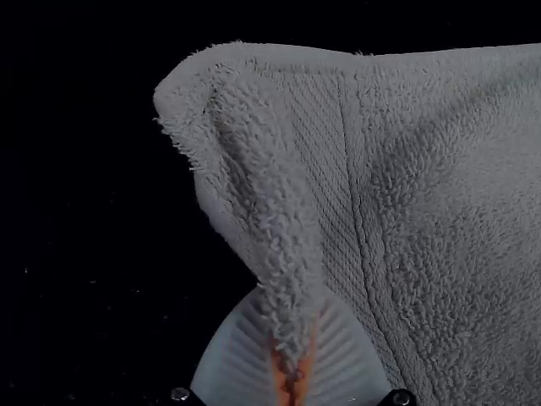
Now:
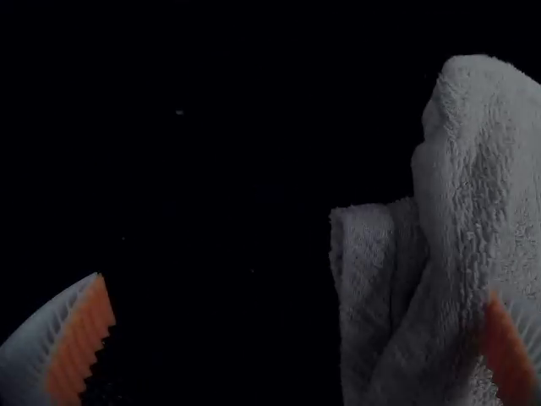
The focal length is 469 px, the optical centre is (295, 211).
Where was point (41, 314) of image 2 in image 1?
on the gripper
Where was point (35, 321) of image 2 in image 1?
on the gripper
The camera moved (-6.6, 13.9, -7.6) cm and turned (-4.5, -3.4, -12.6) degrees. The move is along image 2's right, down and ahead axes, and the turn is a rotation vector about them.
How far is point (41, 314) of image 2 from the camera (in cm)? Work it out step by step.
Match in image 1: it moves with the camera, so can't triangulate
Depth ≈ 10.2 cm
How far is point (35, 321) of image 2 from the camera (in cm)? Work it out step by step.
Match in image 1: it moves with the camera, so can't triangulate
Depth ≈ 9.9 cm
